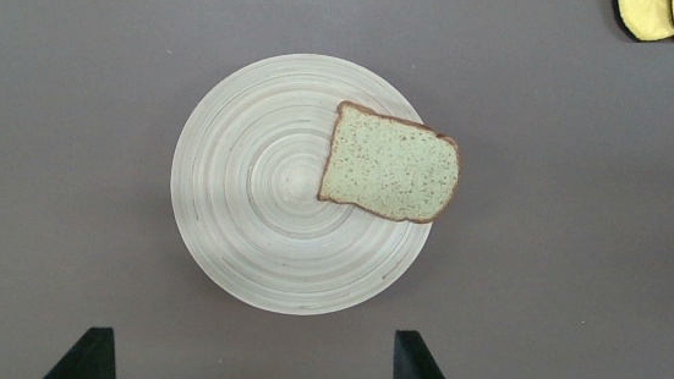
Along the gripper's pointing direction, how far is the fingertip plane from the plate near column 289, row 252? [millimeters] 395
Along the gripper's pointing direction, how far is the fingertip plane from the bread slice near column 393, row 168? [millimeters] 355
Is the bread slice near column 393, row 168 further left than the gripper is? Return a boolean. False
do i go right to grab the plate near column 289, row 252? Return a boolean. True
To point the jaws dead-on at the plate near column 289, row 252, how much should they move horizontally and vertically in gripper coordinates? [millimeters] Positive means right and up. 13, -82
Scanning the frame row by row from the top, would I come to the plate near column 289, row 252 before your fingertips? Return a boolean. True
